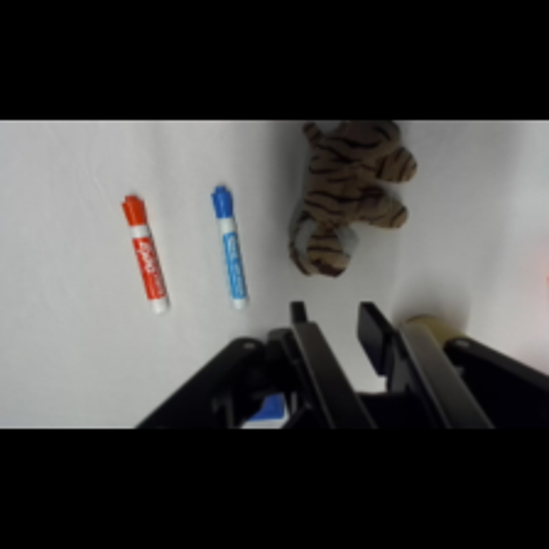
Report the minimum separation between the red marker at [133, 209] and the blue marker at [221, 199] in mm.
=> Around 70 millimeters.
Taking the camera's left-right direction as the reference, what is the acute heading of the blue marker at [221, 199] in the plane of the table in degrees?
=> Around 81 degrees.
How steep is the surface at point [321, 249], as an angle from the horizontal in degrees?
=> Around 6 degrees.
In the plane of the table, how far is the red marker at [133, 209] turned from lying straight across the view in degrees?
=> Around 80 degrees.
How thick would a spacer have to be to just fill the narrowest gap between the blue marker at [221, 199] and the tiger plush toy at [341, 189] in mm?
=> Around 54 millimeters.
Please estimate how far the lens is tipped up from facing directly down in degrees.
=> Around 16 degrees.
